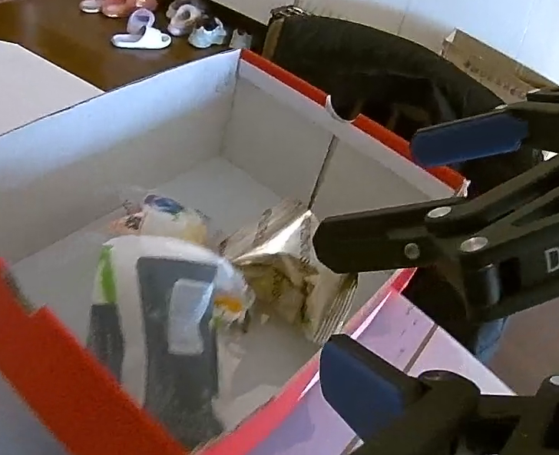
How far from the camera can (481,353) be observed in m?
0.667

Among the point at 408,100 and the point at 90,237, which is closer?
the point at 90,237

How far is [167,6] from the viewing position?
2.382 m

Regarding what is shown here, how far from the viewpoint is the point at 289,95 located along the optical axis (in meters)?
0.418

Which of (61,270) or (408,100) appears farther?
(408,100)

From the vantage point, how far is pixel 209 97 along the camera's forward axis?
0.420 metres

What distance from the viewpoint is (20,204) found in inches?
12.41

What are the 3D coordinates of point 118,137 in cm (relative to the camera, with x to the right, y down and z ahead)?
(-10.4, -5.9, 35.9)

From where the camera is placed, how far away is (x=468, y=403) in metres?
0.089

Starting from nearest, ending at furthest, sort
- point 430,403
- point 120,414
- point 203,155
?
point 430,403
point 120,414
point 203,155

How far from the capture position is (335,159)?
42.3 cm

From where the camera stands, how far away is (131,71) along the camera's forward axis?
6.474ft

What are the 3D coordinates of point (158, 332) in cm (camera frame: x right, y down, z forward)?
(-5.2, 4.6, 24.2)

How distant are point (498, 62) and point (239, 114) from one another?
1390mm

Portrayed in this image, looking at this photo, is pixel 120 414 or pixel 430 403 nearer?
pixel 430 403

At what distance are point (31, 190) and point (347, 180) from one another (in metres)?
0.227

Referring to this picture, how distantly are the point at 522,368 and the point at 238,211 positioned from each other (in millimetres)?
1195

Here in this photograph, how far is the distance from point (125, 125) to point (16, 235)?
0.101 meters

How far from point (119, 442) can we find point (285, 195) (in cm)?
28.0

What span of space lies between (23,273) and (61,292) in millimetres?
30

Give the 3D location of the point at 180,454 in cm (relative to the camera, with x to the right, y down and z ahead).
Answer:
(-3.2, 8.2, 19.2)

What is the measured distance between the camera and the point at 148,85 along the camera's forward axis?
14.11 inches

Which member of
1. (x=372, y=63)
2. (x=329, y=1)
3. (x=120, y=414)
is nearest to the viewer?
(x=120, y=414)
